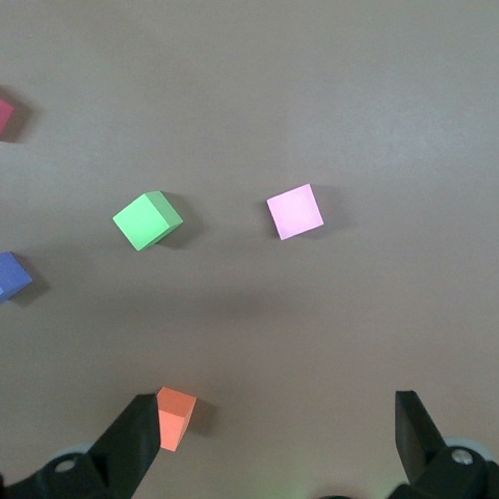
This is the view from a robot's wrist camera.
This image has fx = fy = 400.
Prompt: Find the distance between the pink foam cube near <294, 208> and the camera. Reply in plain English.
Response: It's 55.1 centimetres away.

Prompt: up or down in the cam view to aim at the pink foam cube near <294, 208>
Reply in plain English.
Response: Shift up, then it points at the pink foam cube near <294, 208>.

